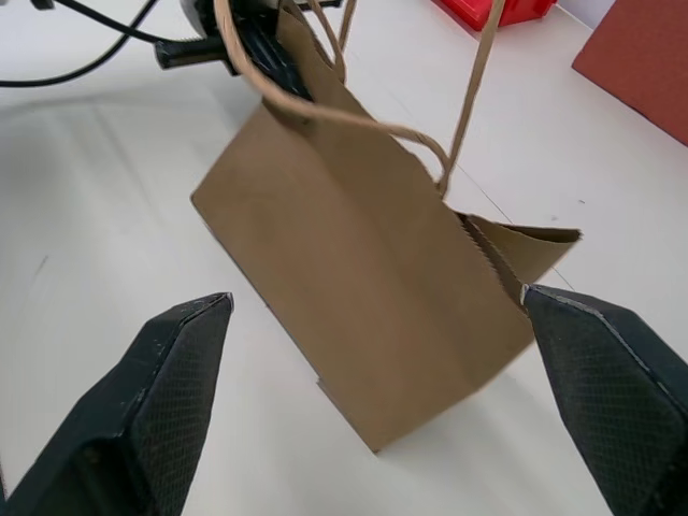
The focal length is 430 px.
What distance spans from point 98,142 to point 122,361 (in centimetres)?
32.3

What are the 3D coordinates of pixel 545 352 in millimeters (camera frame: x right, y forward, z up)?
(46, 94, -21)

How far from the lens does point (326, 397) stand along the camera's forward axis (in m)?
0.252

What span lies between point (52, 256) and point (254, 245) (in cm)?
13.4

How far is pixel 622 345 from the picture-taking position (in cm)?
6.8

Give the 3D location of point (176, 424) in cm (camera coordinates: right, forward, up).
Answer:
(-2.7, 6.9, -2.7)

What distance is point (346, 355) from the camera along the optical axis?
0.790 feet

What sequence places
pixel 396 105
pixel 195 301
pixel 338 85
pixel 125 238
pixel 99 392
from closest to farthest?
pixel 99 392, pixel 195 301, pixel 338 85, pixel 125 238, pixel 396 105

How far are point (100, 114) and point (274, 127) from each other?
19.0cm

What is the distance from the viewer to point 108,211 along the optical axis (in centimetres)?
30.3

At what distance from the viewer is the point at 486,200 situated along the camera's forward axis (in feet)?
1.239

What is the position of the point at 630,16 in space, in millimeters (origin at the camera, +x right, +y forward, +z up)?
(332, 474, 274)

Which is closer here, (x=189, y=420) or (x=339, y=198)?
(x=189, y=420)

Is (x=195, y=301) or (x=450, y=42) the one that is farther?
(x=450, y=42)

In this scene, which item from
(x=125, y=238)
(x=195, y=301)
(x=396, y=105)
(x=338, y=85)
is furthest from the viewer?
(x=396, y=105)

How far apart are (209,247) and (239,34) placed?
0.139 meters

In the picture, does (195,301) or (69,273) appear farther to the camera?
(69,273)

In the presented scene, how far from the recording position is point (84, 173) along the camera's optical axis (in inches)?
12.40

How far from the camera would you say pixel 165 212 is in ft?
1.018

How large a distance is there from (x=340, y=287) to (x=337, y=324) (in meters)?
0.022

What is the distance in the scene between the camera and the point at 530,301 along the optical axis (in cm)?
10.0

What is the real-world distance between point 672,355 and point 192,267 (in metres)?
0.272

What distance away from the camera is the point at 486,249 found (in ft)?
0.558
